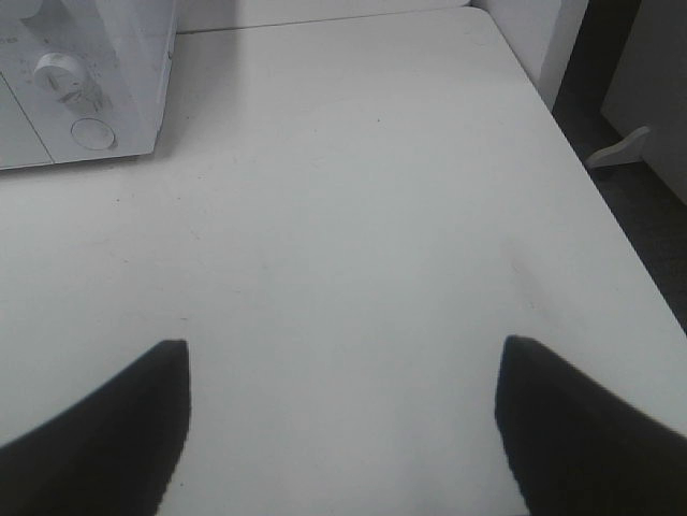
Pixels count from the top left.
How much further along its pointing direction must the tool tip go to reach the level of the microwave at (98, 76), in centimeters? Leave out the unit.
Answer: 36.3
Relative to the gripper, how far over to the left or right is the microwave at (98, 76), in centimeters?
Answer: left 19.4
